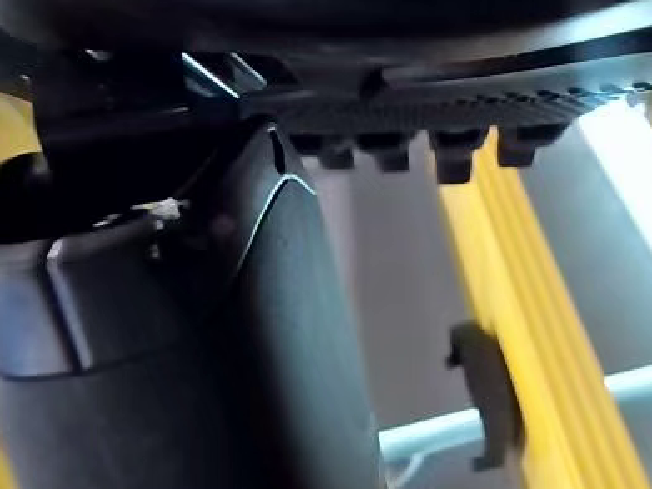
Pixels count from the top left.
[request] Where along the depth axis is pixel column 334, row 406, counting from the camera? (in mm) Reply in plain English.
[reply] Somewhere near 80 millimeters.
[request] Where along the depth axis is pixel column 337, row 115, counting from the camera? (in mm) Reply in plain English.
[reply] Somewhere near 86 millimeters.
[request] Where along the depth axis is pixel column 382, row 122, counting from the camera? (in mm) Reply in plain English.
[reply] Somewhere near 89 millimeters.
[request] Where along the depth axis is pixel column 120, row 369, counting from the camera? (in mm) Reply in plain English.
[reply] Somewhere near 55 millimeters.
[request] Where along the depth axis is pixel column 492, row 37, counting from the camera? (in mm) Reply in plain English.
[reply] Somewhere near 54 millimeters.
